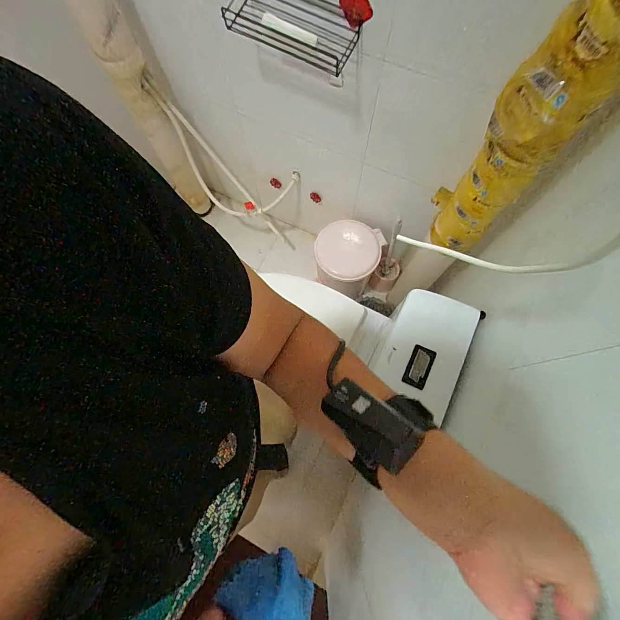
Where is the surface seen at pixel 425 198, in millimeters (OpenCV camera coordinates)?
(401, -385, 1116)

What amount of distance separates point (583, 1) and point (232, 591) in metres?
0.856

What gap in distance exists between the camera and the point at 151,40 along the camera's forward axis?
1047 millimetres

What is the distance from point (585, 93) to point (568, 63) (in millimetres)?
46

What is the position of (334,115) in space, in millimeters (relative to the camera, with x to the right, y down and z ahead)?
(75, -585, 970)

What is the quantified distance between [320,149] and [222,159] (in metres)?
0.457

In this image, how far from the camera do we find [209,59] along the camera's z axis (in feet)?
3.316

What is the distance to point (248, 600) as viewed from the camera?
1.409 ft

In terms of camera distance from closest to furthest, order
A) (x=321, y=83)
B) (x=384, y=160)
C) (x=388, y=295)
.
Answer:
(x=321, y=83) < (x=384, y=160) < (x=388, y=295)

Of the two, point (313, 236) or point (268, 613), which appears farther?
point (313, 236)

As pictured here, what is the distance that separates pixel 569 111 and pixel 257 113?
915 mm

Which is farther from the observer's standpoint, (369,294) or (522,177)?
(369,294)

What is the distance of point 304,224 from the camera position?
157.0 cm

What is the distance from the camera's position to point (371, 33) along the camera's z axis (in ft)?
2.227

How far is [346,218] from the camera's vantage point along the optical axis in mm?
1350

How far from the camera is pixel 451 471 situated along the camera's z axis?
0.230 m

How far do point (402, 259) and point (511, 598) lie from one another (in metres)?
1.293

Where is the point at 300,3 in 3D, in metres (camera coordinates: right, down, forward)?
(-0.019, -0.657, 0.692)

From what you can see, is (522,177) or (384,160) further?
(384,160)

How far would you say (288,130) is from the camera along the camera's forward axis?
1.094m

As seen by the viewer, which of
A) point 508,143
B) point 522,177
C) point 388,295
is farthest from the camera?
point 388,295

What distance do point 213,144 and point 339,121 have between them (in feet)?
1.875

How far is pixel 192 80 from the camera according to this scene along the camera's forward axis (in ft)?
3.657
